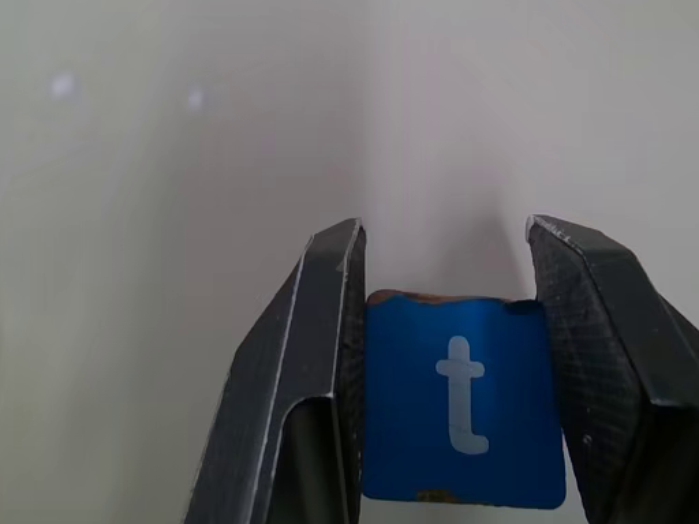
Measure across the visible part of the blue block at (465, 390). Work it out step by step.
Actual size ≈ 3.1 cm
Opposite edges: (462, 501), (469, 299)
Size in the image = √((469 − 462)² + (501 − 299)²) = 202 px
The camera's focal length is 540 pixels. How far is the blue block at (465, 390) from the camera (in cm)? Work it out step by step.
Distance = focal length × actual size ÷ size in the image = 540 × 3.1 ÷ 202 = 8.3 cm
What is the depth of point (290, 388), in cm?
6.1
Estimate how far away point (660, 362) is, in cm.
6.1
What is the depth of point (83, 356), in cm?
10.8
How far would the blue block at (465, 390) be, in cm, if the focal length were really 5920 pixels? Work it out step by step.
Distance = focal length × actual size ÷ size in the image = 5920 × 3.1 ÷ 202 = 90.9 cm
